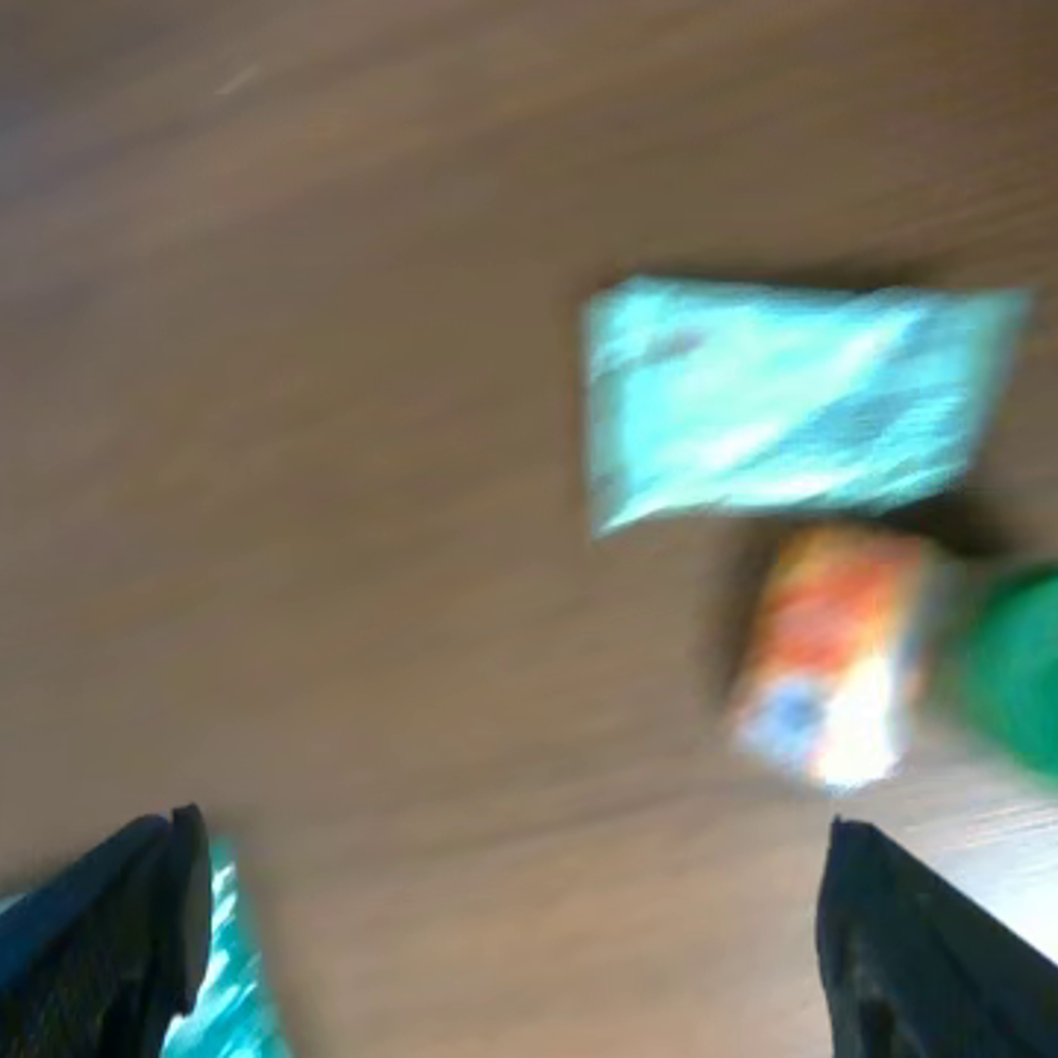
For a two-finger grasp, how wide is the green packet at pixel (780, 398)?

75 mm

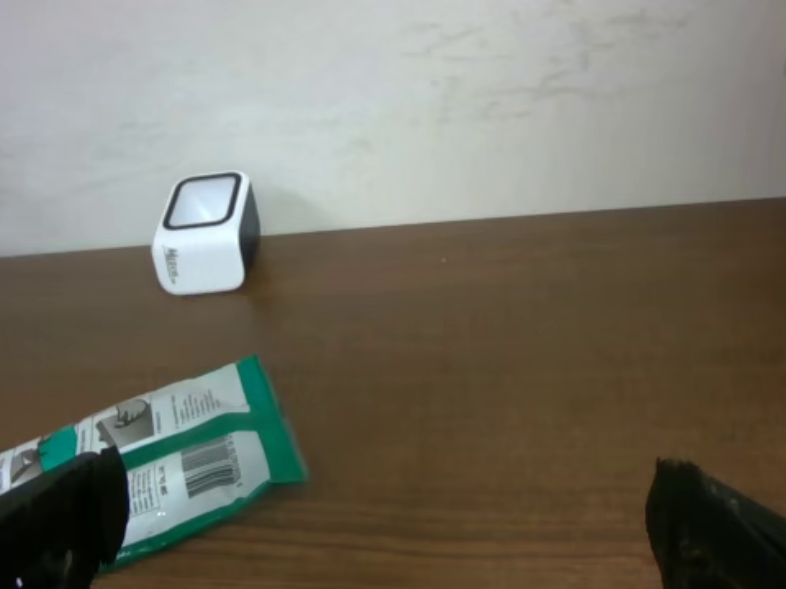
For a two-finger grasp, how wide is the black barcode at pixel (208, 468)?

29 mm

